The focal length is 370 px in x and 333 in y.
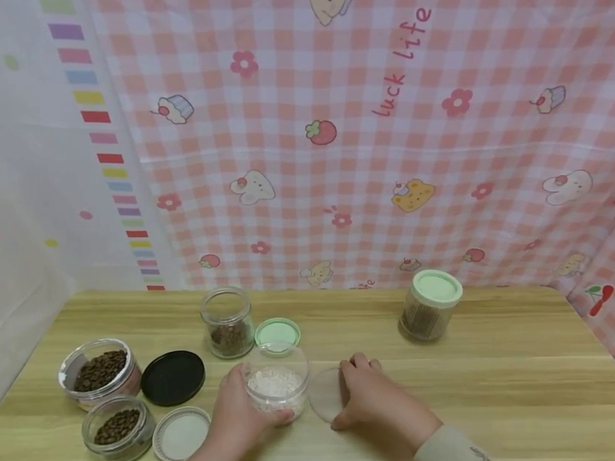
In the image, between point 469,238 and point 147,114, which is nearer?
point 147,114

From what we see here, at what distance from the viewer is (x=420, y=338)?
0.63m

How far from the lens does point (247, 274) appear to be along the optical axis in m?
0.72

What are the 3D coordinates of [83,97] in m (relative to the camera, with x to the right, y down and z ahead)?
(-0.288, -0.190, 0.477)

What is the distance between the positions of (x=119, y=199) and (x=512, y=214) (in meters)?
0.66

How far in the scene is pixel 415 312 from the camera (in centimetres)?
60.7

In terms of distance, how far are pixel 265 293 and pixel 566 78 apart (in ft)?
2.01

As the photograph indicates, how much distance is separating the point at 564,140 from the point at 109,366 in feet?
2.59

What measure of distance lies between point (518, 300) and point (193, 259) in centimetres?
64.9

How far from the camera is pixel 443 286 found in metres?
0.60

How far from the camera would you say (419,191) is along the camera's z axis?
58.4 cm

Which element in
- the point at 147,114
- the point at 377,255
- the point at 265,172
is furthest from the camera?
the point at 377,255

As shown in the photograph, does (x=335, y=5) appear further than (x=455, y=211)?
No

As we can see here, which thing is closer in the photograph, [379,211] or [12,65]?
[12,65]

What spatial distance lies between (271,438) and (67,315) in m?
0.47

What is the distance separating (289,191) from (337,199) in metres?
0.08

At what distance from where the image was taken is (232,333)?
630 millimetres

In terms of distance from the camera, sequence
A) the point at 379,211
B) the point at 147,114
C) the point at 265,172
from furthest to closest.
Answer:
1. the point at 379,211
2. the point at 265,172
3. the point at 147,114

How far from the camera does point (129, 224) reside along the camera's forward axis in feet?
2.07

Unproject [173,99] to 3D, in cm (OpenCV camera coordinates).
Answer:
(-17.2, -18.6, 47.5)

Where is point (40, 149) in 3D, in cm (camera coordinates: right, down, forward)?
(-37.9, -12.8, 52.3)

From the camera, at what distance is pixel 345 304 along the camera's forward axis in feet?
2.39

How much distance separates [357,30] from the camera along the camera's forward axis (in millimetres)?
440
